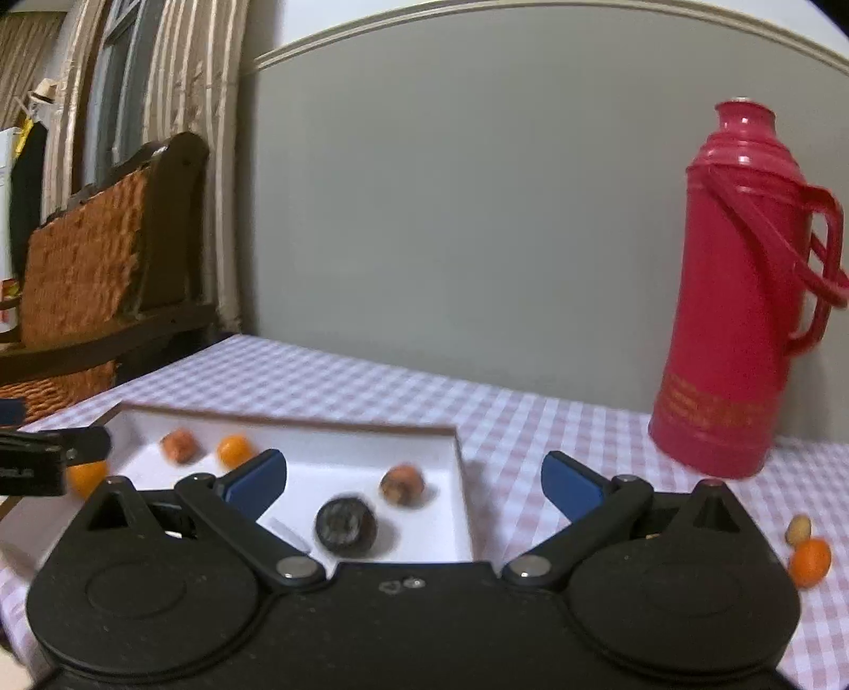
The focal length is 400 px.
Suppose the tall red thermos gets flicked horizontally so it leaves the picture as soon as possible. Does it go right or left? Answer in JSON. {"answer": "right"}
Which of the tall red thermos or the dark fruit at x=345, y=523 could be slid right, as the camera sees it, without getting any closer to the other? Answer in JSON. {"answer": "the tall red thermos"}
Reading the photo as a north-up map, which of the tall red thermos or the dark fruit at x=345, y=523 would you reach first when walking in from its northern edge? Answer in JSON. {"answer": "the tall red thermos"}
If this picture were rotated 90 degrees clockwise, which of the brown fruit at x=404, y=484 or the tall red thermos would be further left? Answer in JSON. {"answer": "the brown fruit"}
